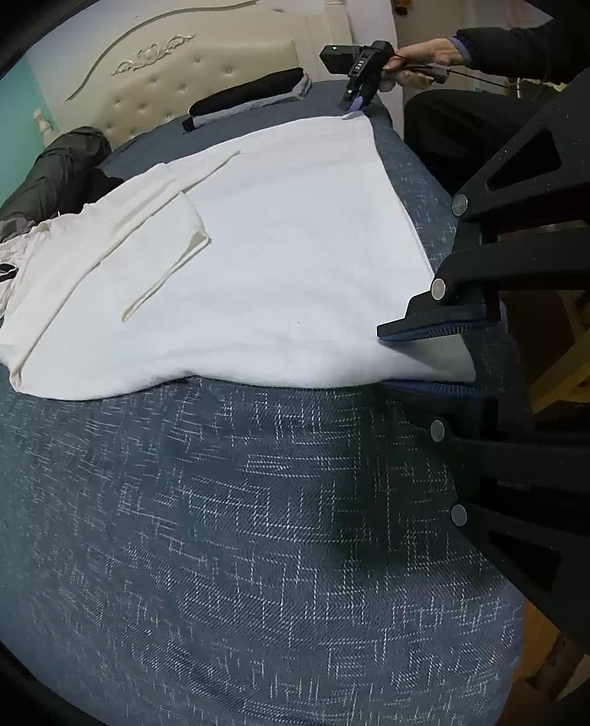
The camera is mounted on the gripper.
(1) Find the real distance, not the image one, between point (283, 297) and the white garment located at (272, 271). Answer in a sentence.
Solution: That's roughly 2.8 cm.
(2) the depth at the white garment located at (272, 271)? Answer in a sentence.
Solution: Its depth is about 18.3 cm.
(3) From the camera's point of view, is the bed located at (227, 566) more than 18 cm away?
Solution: No
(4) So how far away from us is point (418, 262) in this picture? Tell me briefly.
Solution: 16.5 cm or so.
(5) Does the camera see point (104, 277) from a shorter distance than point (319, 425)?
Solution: No
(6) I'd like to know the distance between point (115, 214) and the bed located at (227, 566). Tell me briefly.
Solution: Close to 50.0 cm.
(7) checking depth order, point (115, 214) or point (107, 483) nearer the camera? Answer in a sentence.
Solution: Point (107, 483) is in front.
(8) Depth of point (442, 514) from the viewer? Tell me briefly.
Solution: 9.4 cm from the camera.
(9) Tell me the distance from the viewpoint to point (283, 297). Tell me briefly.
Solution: 16.9 cm.
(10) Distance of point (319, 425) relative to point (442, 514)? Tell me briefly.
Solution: About 6.9 cm, straight-line.
